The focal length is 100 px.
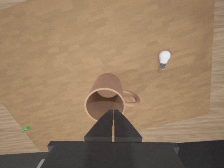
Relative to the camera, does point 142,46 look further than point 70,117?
No

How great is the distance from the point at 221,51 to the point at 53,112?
45.5cm

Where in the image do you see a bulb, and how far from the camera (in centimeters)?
(164, 59), 21.0 centimeters

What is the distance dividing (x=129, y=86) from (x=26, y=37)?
26.1 cm

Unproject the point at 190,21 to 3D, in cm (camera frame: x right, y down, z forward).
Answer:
(16.4, -13.2, 20.1)

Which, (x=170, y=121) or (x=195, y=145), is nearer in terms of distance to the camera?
(x=170, y=121)

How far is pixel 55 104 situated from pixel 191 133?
1.393ft

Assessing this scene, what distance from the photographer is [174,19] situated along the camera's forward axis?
20.1 cm

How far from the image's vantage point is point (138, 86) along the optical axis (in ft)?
0.83

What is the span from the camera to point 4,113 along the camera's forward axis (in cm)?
29.1

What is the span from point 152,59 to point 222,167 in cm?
69.9

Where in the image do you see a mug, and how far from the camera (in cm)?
[108,97], 26.2 cm

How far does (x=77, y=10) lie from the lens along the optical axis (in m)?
0.20

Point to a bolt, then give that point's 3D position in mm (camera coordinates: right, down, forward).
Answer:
(26,128), at (-255, 133, 299)

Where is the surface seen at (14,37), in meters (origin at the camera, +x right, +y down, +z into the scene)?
(-0.216, -0.102, 0.219)

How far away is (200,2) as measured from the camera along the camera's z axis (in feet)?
0.62

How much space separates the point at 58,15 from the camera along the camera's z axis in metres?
0.20

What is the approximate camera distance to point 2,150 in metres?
0.35

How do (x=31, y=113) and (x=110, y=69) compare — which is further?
(x=31, y=113)

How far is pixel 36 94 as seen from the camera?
26.7cm
